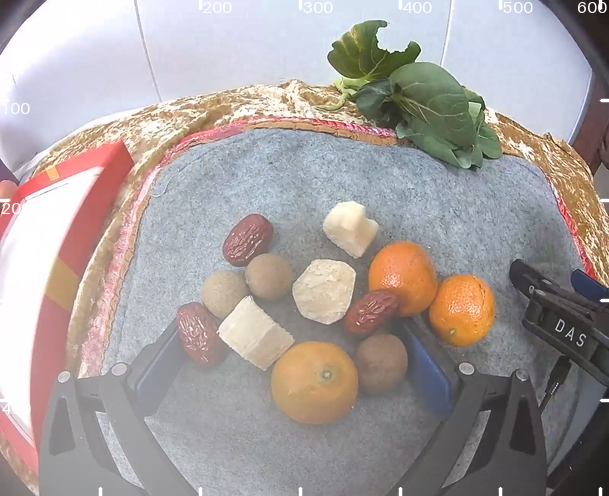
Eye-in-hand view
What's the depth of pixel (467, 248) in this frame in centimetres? 11.3
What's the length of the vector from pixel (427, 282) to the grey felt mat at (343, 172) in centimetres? 8.5
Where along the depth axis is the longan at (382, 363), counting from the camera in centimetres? 7.7
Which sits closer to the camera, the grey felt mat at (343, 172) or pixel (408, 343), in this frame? pixel (408, 343)
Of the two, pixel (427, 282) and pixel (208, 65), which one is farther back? pixel (208, 65)
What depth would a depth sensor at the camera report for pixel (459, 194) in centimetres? 12.6
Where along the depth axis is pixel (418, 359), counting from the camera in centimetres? 7.7
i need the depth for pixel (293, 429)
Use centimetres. 7.4
